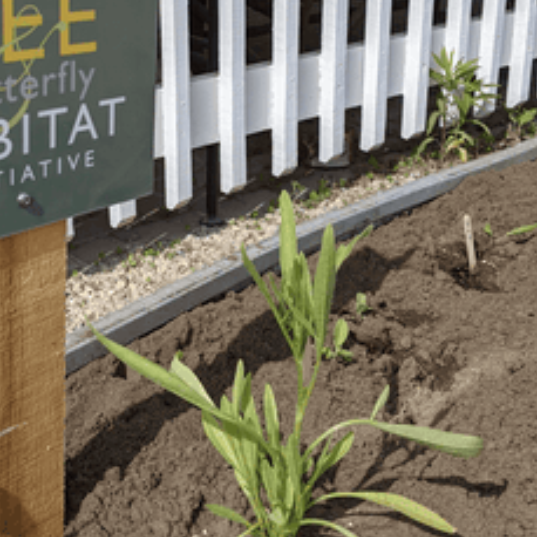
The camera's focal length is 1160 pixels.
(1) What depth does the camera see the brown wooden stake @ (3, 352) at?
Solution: approx. 94.3 cm
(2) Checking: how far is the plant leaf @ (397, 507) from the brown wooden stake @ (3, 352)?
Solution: approx. 34.1 cm
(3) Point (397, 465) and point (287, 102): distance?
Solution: approx. 75.1 cm
